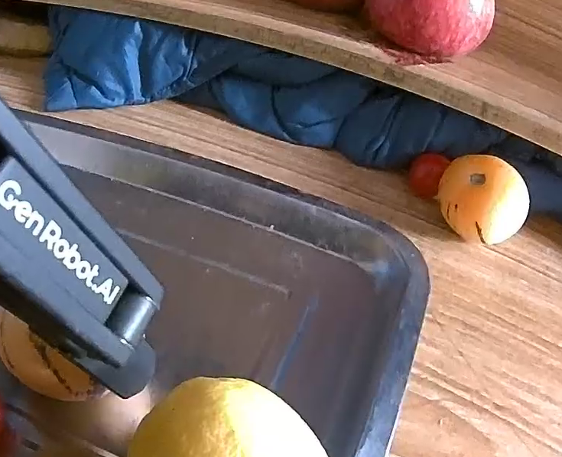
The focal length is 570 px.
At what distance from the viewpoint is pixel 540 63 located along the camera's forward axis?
34.0cm

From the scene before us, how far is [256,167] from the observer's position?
1.022 ft

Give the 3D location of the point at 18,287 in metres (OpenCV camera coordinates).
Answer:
(-0.045, 0.009, 0.090)

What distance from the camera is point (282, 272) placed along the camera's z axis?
0.817 feet

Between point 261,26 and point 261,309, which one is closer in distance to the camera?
point 261,309

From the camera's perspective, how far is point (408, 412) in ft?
0.668

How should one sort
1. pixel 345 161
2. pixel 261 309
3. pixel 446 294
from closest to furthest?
pixel 261 309 → pixel 446 294 → pixel 345 161

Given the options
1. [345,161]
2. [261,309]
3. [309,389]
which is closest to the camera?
[309,389]

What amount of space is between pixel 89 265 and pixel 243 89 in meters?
0.249

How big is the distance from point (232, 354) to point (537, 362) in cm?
13.7

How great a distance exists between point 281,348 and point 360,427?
0.155 ft

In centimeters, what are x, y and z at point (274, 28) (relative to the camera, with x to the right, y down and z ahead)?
(-0.2, -11.0, 30.1)

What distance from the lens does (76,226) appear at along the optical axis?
99 millimetres

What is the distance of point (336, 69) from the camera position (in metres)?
0.320

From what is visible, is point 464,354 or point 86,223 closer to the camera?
point 86,223

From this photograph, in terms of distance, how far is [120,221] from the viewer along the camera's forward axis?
0.260 meters

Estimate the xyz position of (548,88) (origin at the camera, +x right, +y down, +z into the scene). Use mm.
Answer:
(159, -90, 311)

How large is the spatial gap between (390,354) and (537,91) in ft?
0.636

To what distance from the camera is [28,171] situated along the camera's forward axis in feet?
0.274

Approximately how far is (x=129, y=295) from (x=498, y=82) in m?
0.256

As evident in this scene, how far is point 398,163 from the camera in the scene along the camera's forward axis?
1.056 feet

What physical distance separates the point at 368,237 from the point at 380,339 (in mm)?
56

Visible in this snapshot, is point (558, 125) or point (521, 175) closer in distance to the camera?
point (558, 125)
